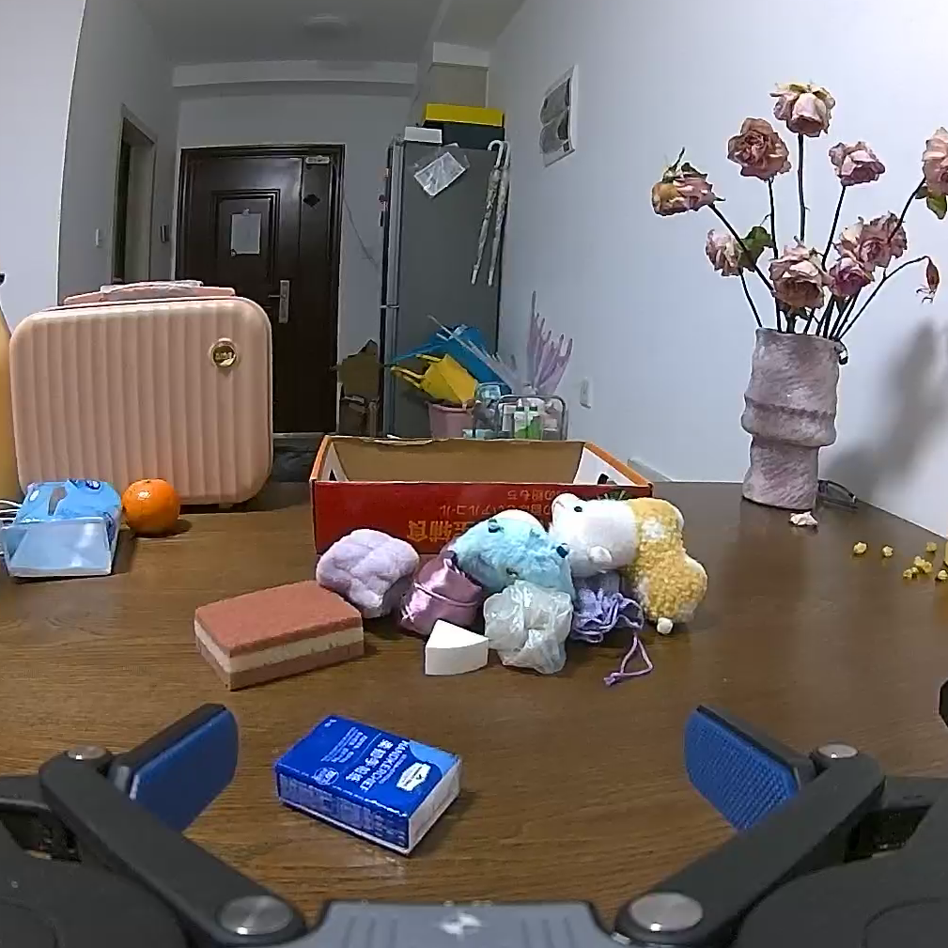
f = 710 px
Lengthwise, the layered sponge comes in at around one hundred ten millimetres.
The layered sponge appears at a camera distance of four hundred twenty-seven millimetres.
